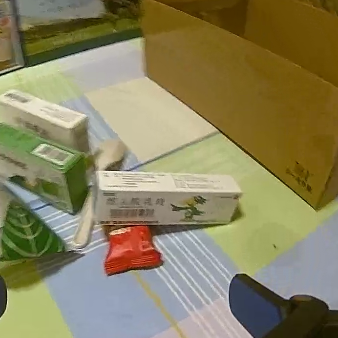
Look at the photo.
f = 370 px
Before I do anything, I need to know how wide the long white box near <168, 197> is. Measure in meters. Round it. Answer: 0.04 m
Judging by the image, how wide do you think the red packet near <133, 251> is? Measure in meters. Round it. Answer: 0.04 m
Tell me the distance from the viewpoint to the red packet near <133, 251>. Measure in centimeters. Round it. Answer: 29 cm
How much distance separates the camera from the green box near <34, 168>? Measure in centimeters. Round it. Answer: 33 cm
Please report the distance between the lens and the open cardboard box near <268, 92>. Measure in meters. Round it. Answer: 0.33 m
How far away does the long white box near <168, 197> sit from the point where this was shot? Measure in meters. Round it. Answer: 0.29 m
